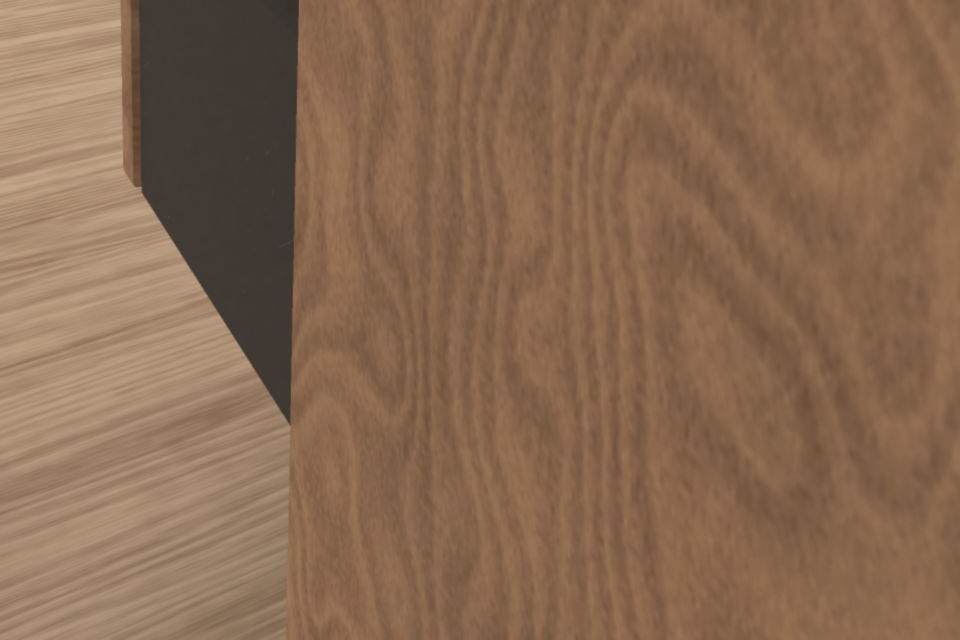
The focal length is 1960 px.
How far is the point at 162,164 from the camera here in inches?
18.22

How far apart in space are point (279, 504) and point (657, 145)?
386 millimetres

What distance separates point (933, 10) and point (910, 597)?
0.155 ft

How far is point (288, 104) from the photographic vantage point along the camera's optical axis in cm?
35.6

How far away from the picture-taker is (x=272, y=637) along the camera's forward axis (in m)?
0.503

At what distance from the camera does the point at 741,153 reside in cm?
17.8

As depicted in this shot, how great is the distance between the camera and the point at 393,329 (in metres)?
0.278

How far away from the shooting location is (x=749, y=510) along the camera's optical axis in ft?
0.602

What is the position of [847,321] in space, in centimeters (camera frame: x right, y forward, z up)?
(3.1, 16.4, 0.0)

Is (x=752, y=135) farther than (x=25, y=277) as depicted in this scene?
No

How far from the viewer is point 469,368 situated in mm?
251

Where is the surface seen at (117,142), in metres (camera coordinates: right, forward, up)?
(-0.157, 0.850, 0.077)

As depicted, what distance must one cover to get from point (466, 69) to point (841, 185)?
0.087m

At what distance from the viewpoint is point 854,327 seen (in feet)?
0.535

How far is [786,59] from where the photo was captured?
0.169 m

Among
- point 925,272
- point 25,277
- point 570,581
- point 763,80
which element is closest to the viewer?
point 925,272

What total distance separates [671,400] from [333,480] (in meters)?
0.126

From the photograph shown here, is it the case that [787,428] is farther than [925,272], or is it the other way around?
[787,428]

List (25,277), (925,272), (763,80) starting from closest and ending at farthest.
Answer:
(925,272), (763,80), (25,277)

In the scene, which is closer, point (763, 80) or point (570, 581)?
point (763, 80)

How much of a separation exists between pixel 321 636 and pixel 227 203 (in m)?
0.112

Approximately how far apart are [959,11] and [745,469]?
0.177 ft

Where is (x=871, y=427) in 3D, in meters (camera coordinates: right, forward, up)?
(0.032, 0.162, -0.009)
